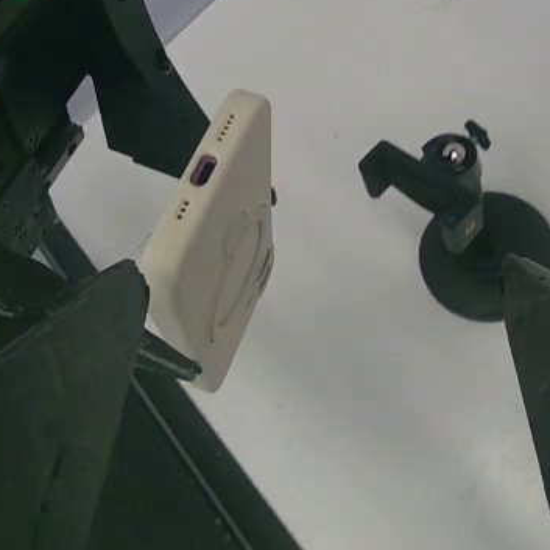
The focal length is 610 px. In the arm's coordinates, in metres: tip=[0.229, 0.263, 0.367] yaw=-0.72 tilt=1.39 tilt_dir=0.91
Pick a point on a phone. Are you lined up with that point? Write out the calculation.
Phone: pixel (208, 259)
Where the gripper would land if it went straight down: (491, 440)
Gap right in the image ~ -0.045 m
Gap up in the image ~ 0.016 m
Image right, in the arm's axes = (cos(yaw), sin(yaw)) = (cos(-0.72), sin(-0.72)) = (0.752, -0.659)
Image up, in the arm's axes = (-sin(yaw), cos(yaw)) = (0.659, 0.752)
Move = gap right * image right + gap up * image up = -0.045 * (0.752, -0.659) + 0.016 * (0.659, 0.752) = (-0.023, 0.042) m
Target = tip + move = (0.229, 0.263) + (-0.023, 0.042) = (0.206, 0.305) m
Length of the move = sqrt((-0.023)**2 + 0.042**2) = 0.048 m
Lined up (within 0.02 m)? 0.048 >= 0.02, so no
